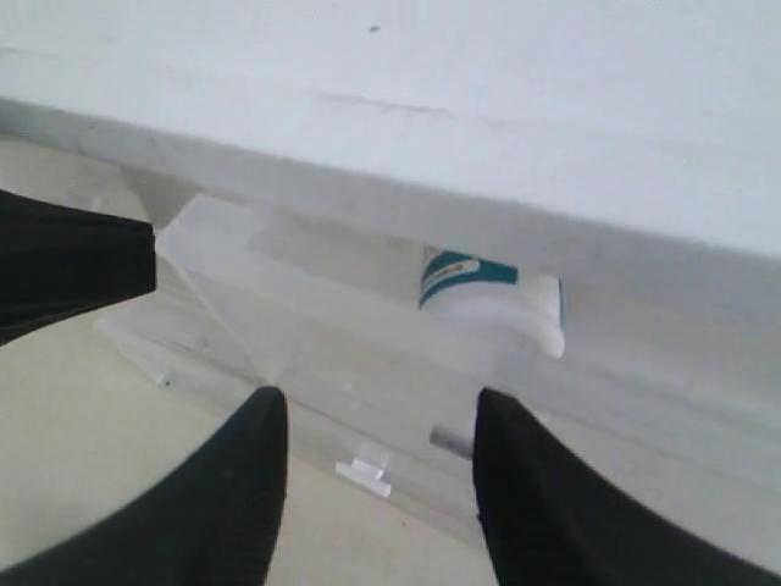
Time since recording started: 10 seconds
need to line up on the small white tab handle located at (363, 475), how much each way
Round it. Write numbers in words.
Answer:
One centimetre left and thirteen centimetres down
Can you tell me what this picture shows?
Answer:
Dark gripper fingers reach toward a clear plastic drawer or bin under a white surface, with a white and teal item visible inside it.
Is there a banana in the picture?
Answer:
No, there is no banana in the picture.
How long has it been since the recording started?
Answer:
It has been 10 seconds since the recording started.
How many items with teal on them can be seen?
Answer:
Just one.
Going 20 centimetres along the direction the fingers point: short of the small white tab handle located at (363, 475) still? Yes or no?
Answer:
No
